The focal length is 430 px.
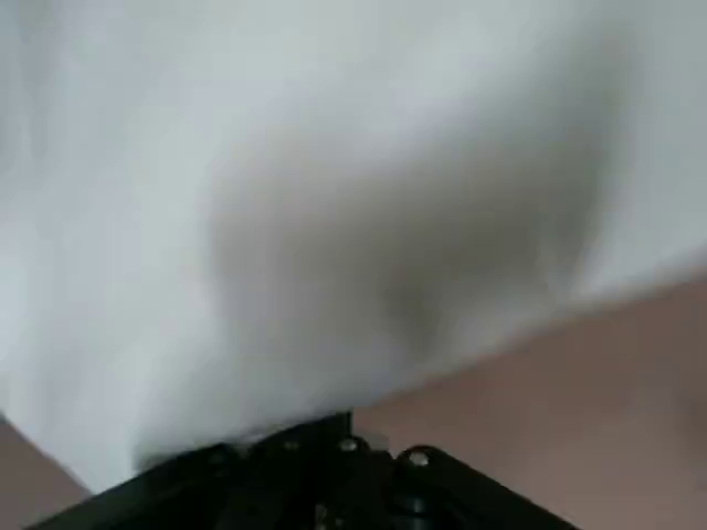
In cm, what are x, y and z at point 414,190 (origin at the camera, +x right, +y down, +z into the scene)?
(1.9, -2.6, 14.0)

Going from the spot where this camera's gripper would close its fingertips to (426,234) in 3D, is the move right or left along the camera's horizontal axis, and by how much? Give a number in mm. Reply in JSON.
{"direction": "right", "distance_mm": 33}

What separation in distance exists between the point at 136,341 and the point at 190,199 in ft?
0.17

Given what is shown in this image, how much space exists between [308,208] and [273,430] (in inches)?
2.71

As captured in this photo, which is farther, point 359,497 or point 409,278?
point 409,278

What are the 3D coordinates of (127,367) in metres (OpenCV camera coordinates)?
(-0.075, 0.032, 0.140)

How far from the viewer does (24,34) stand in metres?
0.11

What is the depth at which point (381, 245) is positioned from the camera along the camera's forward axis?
5.59 inches

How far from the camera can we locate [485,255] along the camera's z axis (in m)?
0.16

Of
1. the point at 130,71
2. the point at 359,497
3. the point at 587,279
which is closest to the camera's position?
the point at 359,497

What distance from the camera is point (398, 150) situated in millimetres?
134

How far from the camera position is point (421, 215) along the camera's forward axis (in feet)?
0.47

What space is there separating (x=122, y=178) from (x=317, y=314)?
0.234 feet

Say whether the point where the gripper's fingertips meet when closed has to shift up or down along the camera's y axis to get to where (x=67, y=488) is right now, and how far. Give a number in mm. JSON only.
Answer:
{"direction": "down", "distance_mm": 53}

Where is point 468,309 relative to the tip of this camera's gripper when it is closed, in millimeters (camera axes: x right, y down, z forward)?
(53, -35, 14)

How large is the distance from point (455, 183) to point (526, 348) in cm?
11.2

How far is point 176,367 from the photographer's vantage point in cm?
12.9

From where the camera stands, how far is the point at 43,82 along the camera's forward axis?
114 millimetres

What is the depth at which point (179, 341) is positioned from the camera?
13.1cm

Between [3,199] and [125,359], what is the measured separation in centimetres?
6.1

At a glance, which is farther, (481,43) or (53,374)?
(53,374)

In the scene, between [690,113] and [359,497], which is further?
[690,113]

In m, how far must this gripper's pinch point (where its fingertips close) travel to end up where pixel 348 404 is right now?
0.02

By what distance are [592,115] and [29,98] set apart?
0.17m

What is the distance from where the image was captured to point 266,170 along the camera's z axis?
12.8cm

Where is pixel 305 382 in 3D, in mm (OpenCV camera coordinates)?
(-16, 35, 135)

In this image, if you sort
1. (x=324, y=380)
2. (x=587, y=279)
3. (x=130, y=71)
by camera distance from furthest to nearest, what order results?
(x=587, y=279), (x=324, y=380), (x=130, y=71)
